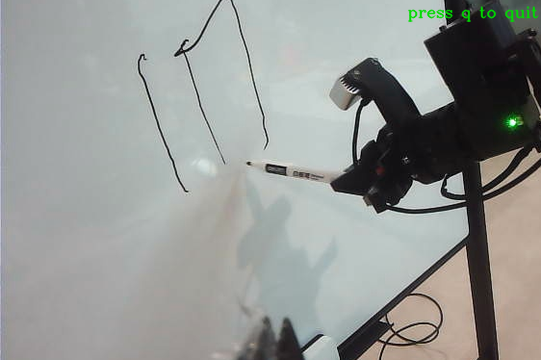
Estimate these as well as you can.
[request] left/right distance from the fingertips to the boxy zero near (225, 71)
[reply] left: 9.8 centimeters
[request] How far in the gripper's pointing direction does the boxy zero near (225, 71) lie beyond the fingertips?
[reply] 41.7 centimeters
